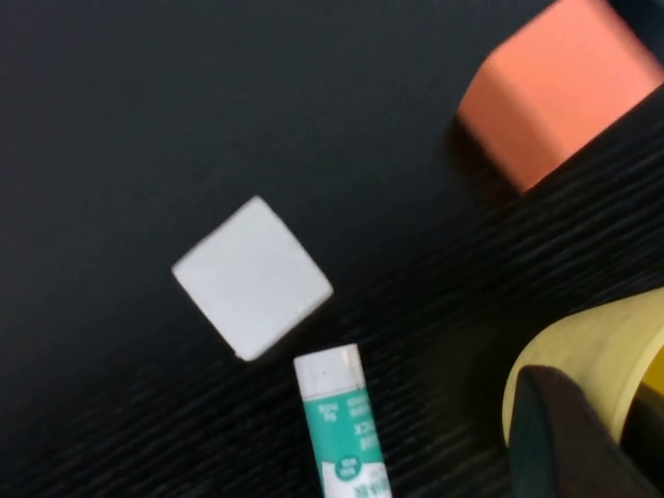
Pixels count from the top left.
Query: How far is the spot at <82, 193> from where the picture was taken, in cm?
Result: 23.9 cm
Query: Work out how far the spot at <229, 63> is from the spot at <492, 291>. In cm, please.
Result: 13.4 cm
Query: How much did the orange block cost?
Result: Can't tell from the photo.
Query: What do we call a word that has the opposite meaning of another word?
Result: It is called an antonym.
Query: Please give distance of the spot at <553, 147> from the white cube @ <252, 278>. In cm, please.
Result: 10.9 cm
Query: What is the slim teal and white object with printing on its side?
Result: It looks like a glue stick.
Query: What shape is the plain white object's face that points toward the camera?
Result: It is square.
